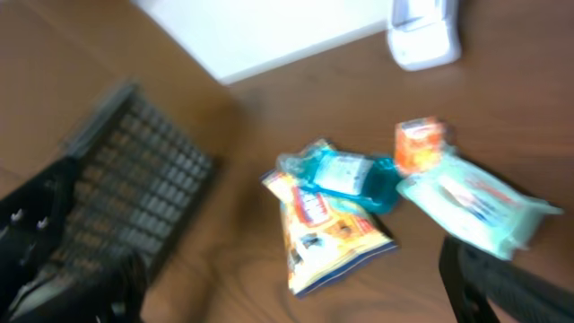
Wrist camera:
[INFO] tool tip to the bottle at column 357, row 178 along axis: 10.3 in
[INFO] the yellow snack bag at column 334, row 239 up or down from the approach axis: down
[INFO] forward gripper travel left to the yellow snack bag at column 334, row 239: 8.4 in
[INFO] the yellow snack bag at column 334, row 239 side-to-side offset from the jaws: right: 2.3 in
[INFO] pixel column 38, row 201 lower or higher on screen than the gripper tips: higher
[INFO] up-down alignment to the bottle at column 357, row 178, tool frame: down: 4.2 in
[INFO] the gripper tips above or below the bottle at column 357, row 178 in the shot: below
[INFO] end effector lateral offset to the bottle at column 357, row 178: right: 3.7 in
